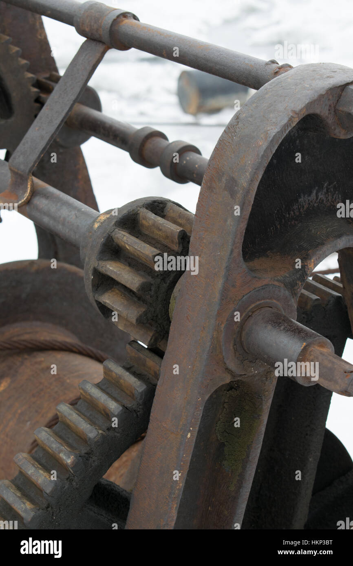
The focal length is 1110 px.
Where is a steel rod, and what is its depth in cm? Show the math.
Pixel: (124, 141)
Opposite edges: (71, 112), (203, 172)
Apparent span = sqrt((203 - 71)^2 + (172 - 112)^2) = 145 px
Real span ≈ 24.8 cm
Distance from the camera = focal length * real span / apparent span = 1110 * 24.8 / 145 = 189.8 cm
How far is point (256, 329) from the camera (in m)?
1.17
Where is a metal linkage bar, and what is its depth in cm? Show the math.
Pixel: (52, 117)
Opposite edges: (5, 197), (96, 42)
Apparent span = sqrt((96 - 5)^2 + (197 - 42)^2) = 180 px
Real span ≈ 25.9 cm
Distance from the camera = focal length * real span / apparent span = 1110 * 25.9 / 180 = 159.7 cm
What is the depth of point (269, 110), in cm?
113.2
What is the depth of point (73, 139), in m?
1.98
